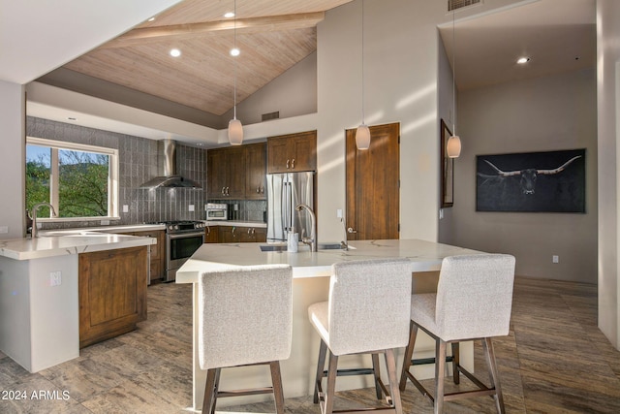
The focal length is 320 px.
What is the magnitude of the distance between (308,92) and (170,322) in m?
4.15

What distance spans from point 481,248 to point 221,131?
506cm

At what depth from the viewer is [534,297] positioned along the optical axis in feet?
14.0

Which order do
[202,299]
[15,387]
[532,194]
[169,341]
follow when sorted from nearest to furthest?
1. [202,299]
2. [15,387]
3. [169,341]
4. [532,194]

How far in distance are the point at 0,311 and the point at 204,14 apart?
3.58 meters

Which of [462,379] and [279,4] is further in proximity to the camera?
[279,4]

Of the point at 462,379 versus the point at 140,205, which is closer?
the point at 462,379

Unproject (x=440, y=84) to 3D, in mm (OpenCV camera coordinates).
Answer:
(1554, -1456, 3875)

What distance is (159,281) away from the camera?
16.6ft

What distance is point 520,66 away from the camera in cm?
471

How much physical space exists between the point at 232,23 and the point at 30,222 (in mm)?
3295

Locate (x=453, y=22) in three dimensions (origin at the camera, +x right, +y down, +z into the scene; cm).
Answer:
(162, -208, 367)

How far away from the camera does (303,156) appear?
5.01 metres

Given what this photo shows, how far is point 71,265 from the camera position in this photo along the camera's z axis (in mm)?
2668

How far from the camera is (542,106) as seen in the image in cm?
510

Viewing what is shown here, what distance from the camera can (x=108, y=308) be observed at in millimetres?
2965

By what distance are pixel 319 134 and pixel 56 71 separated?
3.51 metres

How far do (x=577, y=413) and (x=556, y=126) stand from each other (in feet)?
14.9

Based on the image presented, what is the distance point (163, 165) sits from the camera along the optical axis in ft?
18.4

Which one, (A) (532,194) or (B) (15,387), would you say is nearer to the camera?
(B) (15,387)

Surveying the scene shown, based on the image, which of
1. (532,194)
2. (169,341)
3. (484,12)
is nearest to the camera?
(169,341)

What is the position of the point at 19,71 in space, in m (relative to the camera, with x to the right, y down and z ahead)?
(-2.60, -1.22, 2.91)

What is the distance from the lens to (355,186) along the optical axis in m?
4.34
